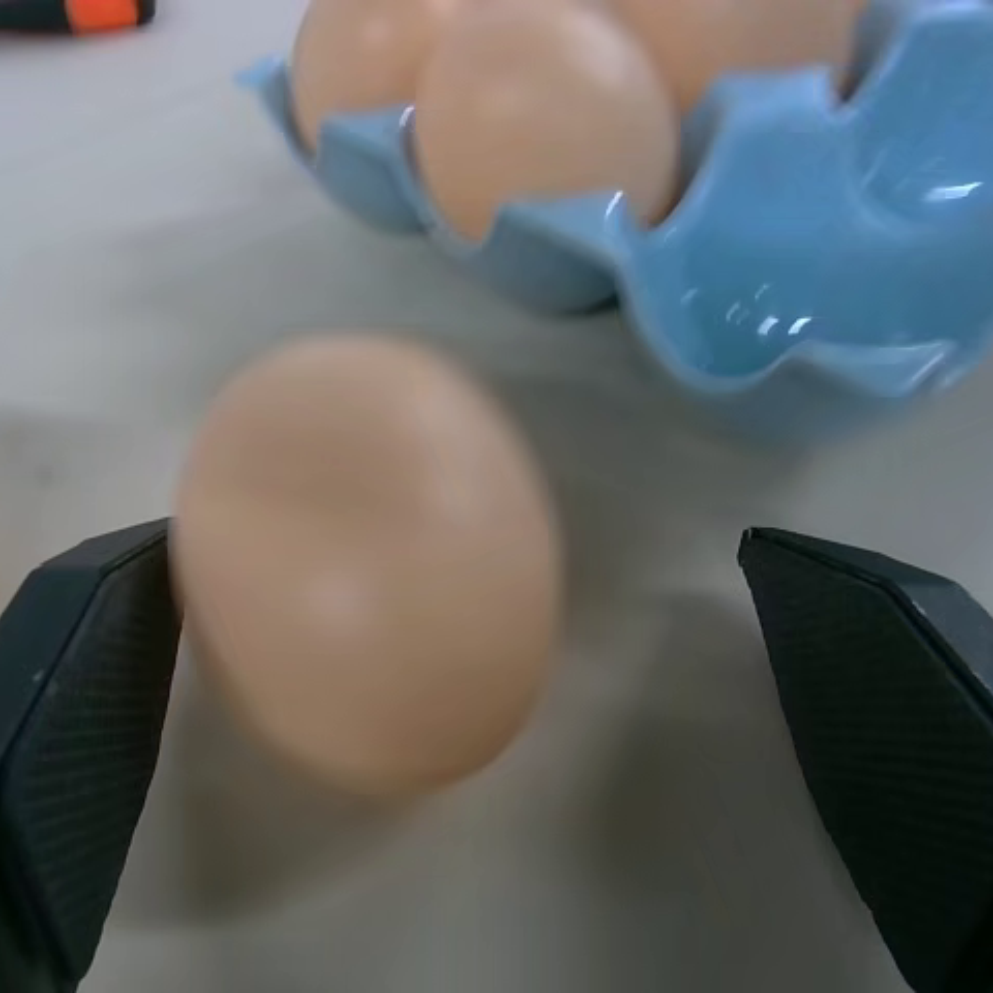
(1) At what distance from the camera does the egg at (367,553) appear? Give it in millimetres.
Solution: About 75 mm
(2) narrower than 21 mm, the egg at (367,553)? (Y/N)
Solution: N
